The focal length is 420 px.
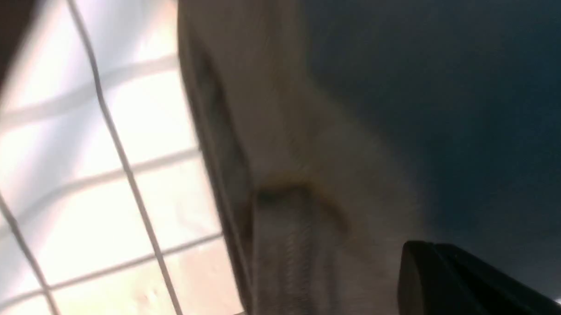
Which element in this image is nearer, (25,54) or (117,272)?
(25,54)

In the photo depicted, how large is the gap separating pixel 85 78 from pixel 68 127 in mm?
20

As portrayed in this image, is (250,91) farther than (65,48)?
Yes

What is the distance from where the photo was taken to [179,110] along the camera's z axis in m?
0.176

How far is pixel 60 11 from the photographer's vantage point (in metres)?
0.154

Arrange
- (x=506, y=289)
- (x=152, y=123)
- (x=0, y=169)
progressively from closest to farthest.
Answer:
(x=506, y=289), (x=0, y=169), (x=152, y=123)

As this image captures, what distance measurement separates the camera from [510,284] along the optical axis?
0.098m

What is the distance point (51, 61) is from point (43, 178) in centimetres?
4.4

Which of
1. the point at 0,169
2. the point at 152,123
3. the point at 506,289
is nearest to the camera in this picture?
the point at 506,289

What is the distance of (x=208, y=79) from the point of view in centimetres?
17.6

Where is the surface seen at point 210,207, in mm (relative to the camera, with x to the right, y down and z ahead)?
(-31, 22, 183)

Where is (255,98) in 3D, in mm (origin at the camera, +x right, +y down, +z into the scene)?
(-11, -26, 183)

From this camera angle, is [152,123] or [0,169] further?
[152,123]

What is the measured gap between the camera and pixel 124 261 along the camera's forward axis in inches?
7.05

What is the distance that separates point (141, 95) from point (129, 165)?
30mm

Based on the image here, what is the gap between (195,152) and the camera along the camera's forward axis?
179 millimetres

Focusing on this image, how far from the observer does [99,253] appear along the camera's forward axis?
0.176 m

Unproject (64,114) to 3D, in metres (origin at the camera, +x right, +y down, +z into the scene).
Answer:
(-0.080, -0.016, 0.155)

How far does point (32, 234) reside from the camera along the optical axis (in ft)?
0.533

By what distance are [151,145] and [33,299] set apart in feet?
0.264

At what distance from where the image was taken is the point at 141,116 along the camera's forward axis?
17.3cm

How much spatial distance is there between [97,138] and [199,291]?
8.0cm

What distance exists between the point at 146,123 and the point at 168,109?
11mm
